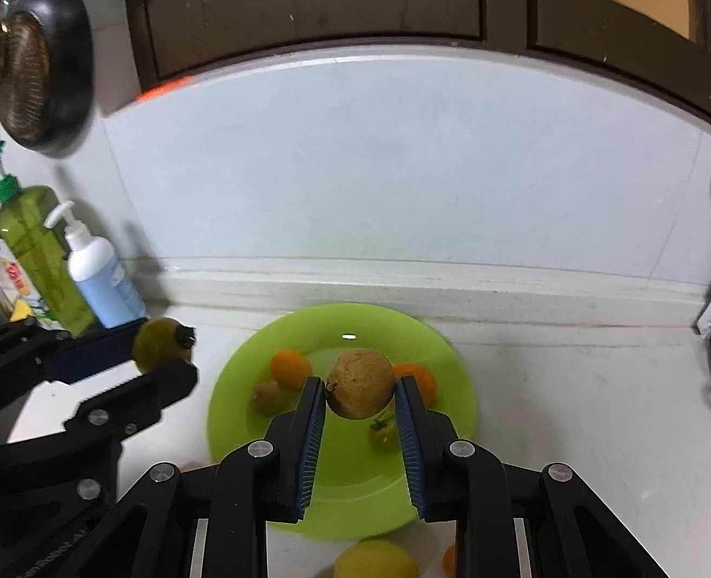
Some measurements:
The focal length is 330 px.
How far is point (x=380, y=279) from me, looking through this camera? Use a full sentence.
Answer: Point (x=380, y=279) has a depth from the camera of 32.0 cm.
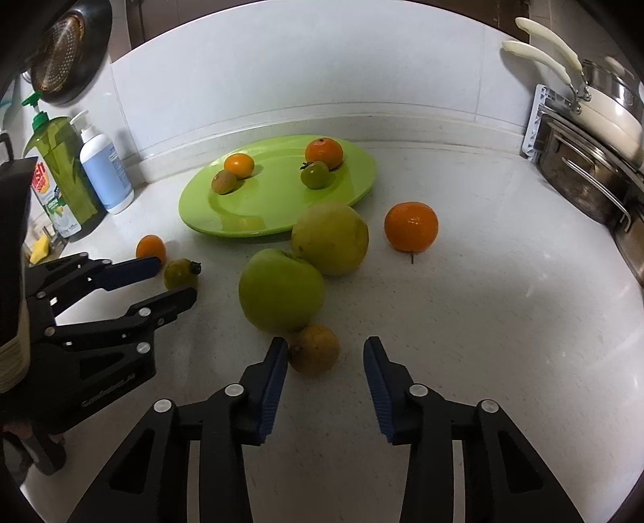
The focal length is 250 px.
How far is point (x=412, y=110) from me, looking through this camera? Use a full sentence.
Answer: Point (x=412, y=110) has a depth from the camera of 30.6 cm.
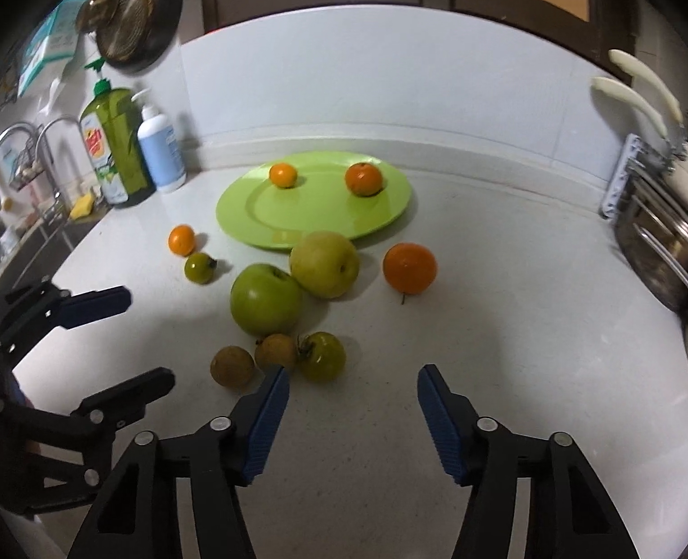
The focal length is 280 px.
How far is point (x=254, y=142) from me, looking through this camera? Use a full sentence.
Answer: Point (x=254, y=142) has a depth from the camera of 38.6 cm.
